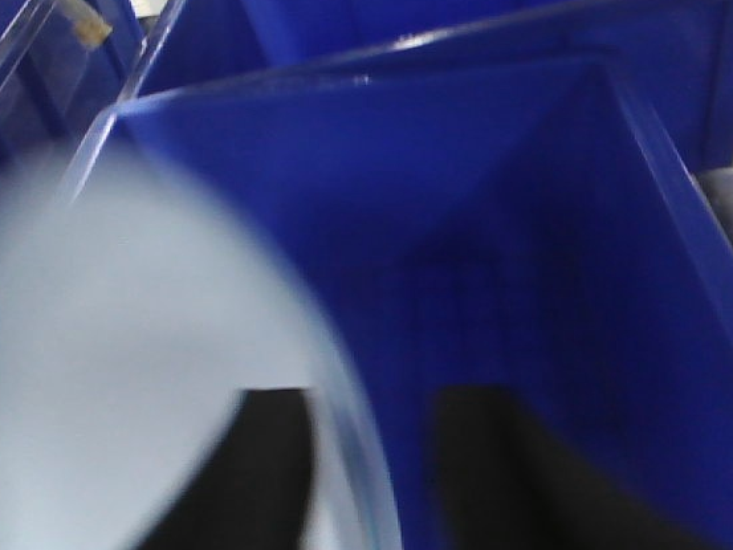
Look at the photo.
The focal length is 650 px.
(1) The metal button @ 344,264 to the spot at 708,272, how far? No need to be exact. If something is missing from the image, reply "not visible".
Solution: not visible
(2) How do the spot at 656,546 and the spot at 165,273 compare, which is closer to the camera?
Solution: The spot at 656,546
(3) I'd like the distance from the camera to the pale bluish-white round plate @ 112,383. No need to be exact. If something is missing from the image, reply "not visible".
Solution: Around 200 millimetres
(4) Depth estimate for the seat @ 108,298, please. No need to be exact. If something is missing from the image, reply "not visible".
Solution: not visible
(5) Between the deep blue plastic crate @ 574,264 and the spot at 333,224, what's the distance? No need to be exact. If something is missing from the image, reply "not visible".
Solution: Around 187 millimetres
